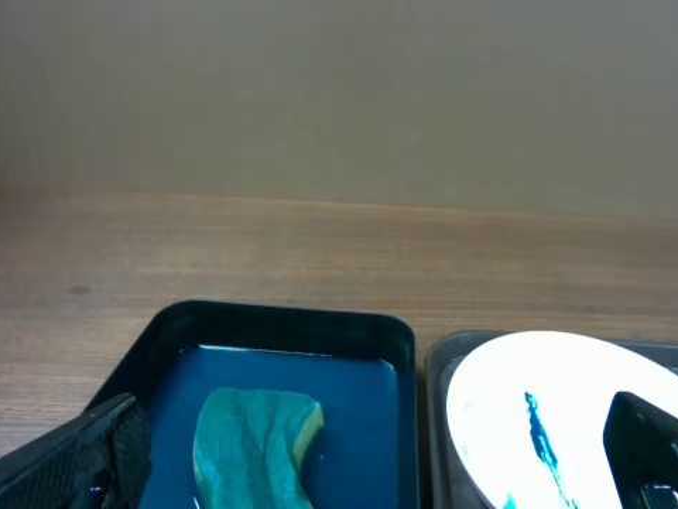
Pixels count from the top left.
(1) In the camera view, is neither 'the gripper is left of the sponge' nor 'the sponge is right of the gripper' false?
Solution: no
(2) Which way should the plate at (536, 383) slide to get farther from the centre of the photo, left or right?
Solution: right
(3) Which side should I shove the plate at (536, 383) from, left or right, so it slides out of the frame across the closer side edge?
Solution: left
